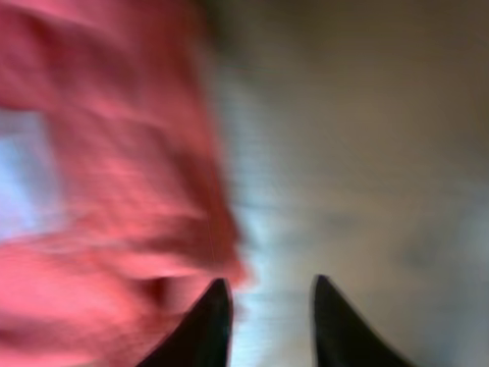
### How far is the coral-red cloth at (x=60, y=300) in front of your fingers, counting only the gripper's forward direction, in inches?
3

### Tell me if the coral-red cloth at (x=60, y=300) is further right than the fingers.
Nope.

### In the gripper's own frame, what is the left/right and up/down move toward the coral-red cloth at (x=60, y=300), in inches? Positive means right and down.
(-5, 3)

